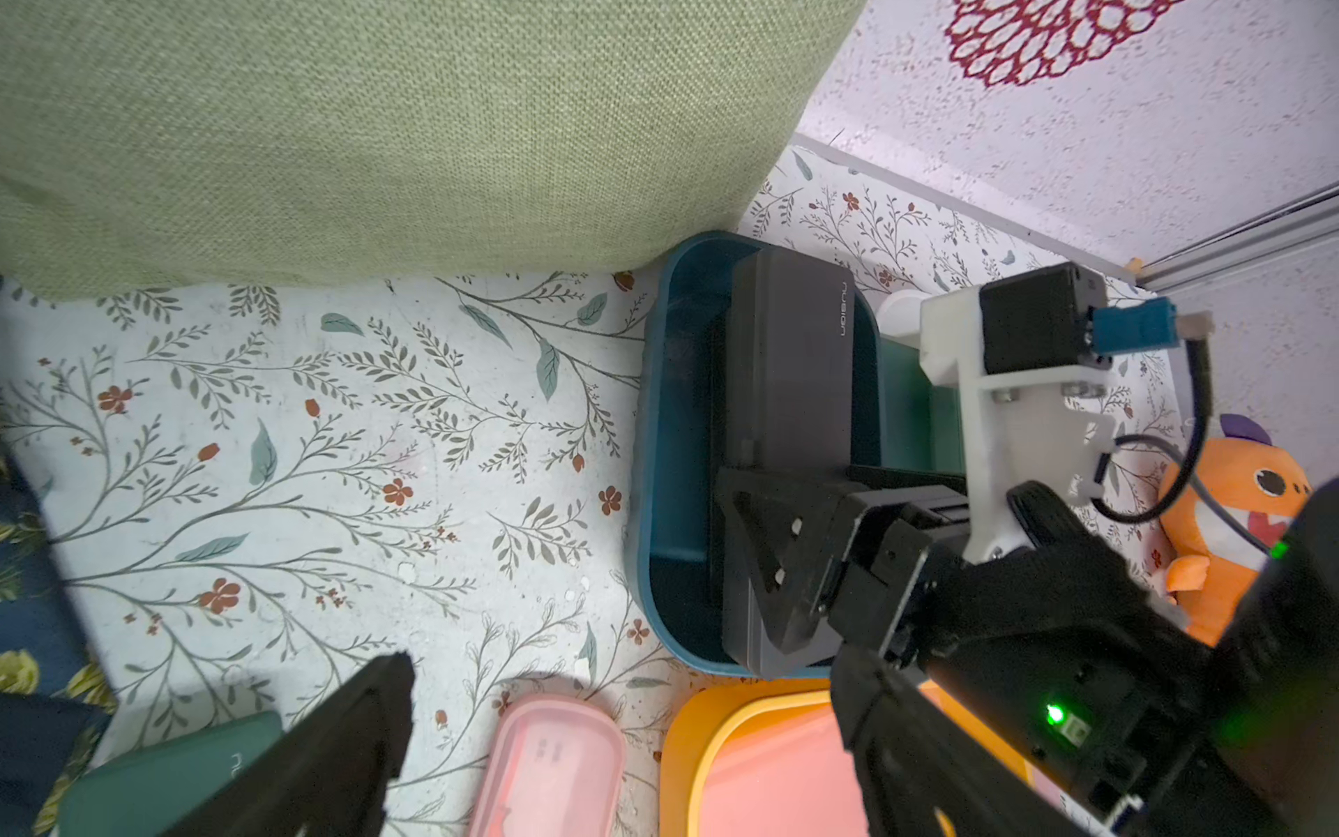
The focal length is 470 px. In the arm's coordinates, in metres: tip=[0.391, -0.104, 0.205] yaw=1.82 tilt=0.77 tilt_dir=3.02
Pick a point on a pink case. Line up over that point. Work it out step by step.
Pink case: at (560, 748)
Going straight down, the gripper lands at: (524, 585)
Offset right in the picture ≈ 0.022 m
Offset up in the picture ≈ -0.079 m
Picture right, in the arm's axes = (cos(yaw), sin(yaw)) = (cos(1.82), sin(1.82)) = (-0.247, 0.969)
Picture up, in the arm's axes = (-sin(yaw), cos(yaw)) = (-0.969, -0.247)
Move = offset right × picture right + offset up × picture up = 0.022 × (-0.247, 0.969) + (-0.079) × (-0.969, -0.247) = (0.071, 0.041) m
Goal = tip + move = (0.391, -0.104) + (0.071, 0.041) = (0.462, -0.063) m
Length of the move = √(0.071² + 0.041²) = 0.082 m
Lined up before moving (within 0.02 m)? 0.082 ≥ 0.02, so no
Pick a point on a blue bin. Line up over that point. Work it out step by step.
Blue bin: at (671, 448)
Going straight down, the gripper lands at: (524, 585)
Offset right in the picture ≈ 0.094 m
Offset up in the picture ≈ 0.081 m
Picture right, in the arm's axes = (cos(yaw), sin(yaw)) = (cos(1.82), sin(1.82)) = (-0.247, 0.969)
Picture up, in the arm's axes = (-sin(yaw), cos(yaw)) = (-0.969, -0.247)
Move = offset right × picture right + offset up × picture up = 0.094 × (-0.247, 0.969) + 0.081 × (-0.969, -0.247) = (-0.102, 0.071) m
Goal = tip + move = (0.391, -0.104) + (-0.102, 0.071) = (0.289, -0.033) m
Length of the move = √((-0.102)² + 0.071²) = 0.124 m
Lined up before moving (within 0.02 m)? 0.124 ≥ 0.02, so no
